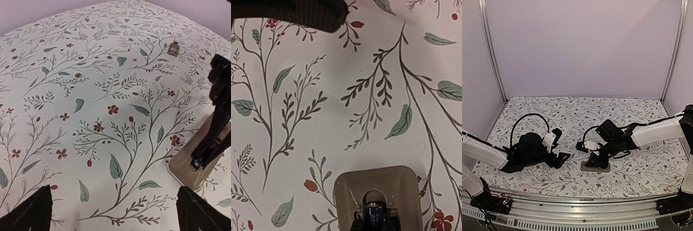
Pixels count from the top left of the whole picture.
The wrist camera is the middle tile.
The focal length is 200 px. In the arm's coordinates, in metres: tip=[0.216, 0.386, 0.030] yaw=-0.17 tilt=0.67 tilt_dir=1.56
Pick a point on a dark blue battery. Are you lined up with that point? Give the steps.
Dark blue battery: pixel (373, 211)
Spot straight below the gripper: (372, 226)
Error right in the picture ≈ 0.002 m
Error up in the picture ≈ 0.011 m
Picture right, in the arm's axes = (cos(yaw), sin(yaw)) = (cos(-0.17), sin(-0.17)) = (0.986, -0.169)
Picture up, in the arm's axes = (-sin(yaw), cos(yaw)) = (0.169, 0.986)
Move = error right × picture right + error up × picture up = 0.002 × (0.986, -0.169) + 0.011 × (0.169, 0.986) = (0.004, 0.011) m
Goal = tip + move = (0.216, 0.386) + (0.004, 0.011) = (0.220, 0.397) m
Length of the move = √(0.004² + 0.011²) = 0.012 m
Lined up (within 0.02 m)? 0.012 < 0.02, so yes
